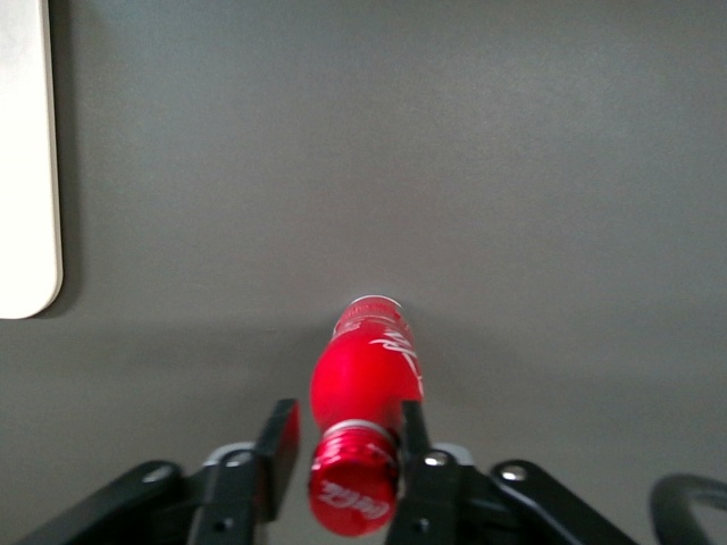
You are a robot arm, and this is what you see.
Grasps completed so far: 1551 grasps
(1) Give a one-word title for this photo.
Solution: Grasping
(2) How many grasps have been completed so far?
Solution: 1551 grasps
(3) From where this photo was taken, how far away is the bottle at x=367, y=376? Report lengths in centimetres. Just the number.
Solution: 16.7
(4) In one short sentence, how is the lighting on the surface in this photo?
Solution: The lighting is soft and rather dim, with faint shadows on the grey surface.
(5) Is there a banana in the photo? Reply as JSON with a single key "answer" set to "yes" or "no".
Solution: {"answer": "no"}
